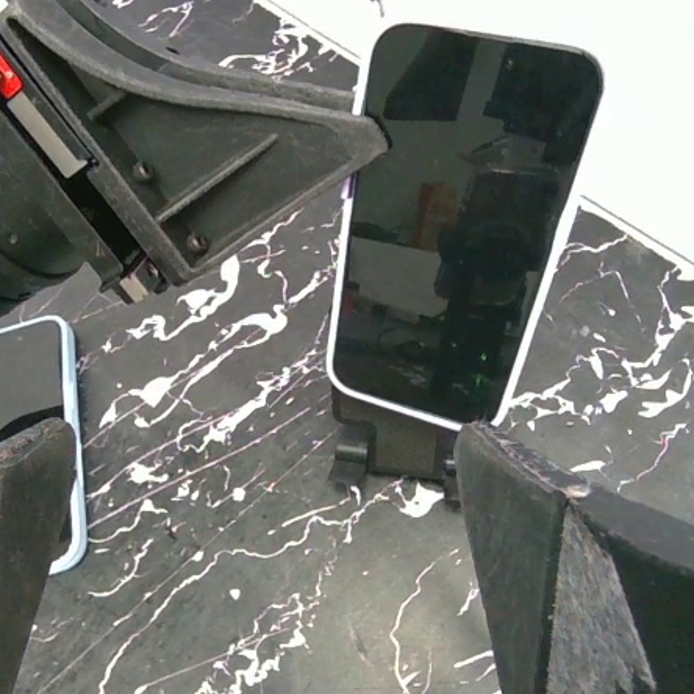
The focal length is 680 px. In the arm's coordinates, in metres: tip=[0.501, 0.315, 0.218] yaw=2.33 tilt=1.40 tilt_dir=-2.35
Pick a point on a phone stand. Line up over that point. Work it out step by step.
Phone stand: at (391, 444)
Spot straight below the gripper: (353, 597)
Gap right in the picture ≈ 0.025 m
Gap up in the picture ≈ 0.064 m
Picture right, in the arm's axes = (cos(yaw), sin(yaw)) = (cos(2.33), sin(2.33)) = (-0.688, 0.725)
Picture up, in the arm's axes = (-sin(yaw), cos(yaw)) = (-0.725, -0.688)
Move = gap right · picture right + gap up · picture up = 0.025 · (-0.688, 0.725) + 0.064 · (-0.725, -0.688) = (-0.064, -0.026) m
Target = tip + move = (0.501, 0.315) + (-0.064, -0.026) = (0.437, 0.289) m
Length of the move = √((-0.064)² + (-0.026)²) = 0.069 m
Lined up before moving (within 0.02 m)? 0.069 ≥ 0.02, so no
